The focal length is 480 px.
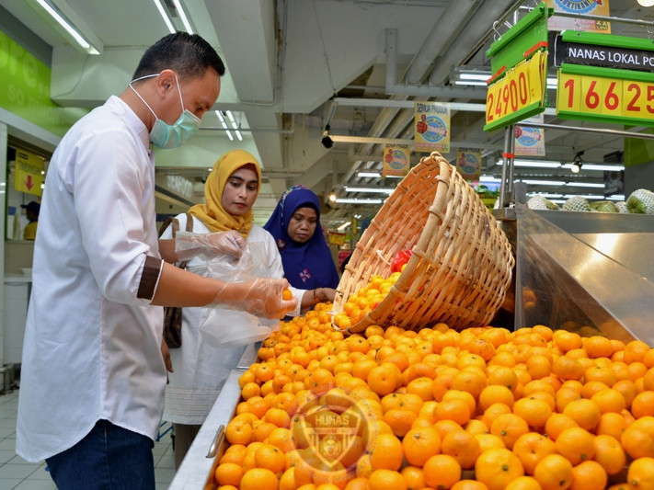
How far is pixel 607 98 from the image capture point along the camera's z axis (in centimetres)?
245

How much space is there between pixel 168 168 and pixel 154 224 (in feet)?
35.1

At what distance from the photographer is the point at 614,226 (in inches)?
89.0

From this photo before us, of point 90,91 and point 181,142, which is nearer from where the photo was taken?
point 181,142

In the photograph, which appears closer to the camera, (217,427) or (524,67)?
(217,427)

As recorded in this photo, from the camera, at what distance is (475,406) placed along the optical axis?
1.13 meters

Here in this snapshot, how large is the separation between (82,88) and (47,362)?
22.4ft

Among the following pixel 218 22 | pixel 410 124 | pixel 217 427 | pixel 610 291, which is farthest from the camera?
pixel 410 124

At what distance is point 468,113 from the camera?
11284mm

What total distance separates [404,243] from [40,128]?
20.5 ft

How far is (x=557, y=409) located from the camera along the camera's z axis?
1.09 m

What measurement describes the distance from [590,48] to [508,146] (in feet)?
2.49

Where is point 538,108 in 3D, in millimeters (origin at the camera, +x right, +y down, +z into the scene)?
(940, -609, 2123)

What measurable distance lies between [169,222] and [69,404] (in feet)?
4.17

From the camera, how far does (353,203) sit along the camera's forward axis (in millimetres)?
21928

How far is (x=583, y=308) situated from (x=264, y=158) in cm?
1050

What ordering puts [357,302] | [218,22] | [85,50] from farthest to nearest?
[85,50] → [218,22] → [357,302]

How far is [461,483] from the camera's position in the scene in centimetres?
87

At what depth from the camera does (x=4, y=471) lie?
11.9ft

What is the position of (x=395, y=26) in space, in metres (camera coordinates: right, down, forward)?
(1.00, -3.18, 6.96)

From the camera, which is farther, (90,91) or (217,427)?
(90,91)

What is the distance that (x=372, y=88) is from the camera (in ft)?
29.4

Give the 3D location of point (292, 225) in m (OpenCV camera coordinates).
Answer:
(-0.22, -0.12, 3.06)
